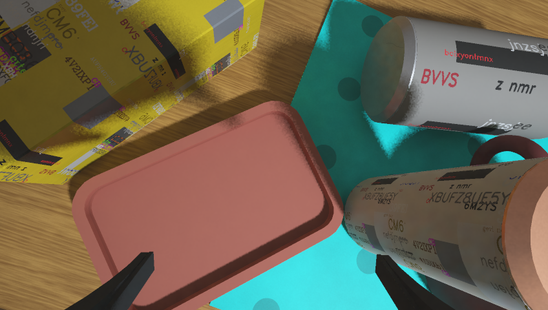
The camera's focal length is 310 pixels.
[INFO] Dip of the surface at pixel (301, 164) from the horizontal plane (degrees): 0 deg
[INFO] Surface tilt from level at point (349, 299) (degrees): 0 deg
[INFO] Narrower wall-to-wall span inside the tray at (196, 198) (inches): 3.3 inches
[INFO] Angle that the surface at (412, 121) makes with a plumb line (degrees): 6 deg
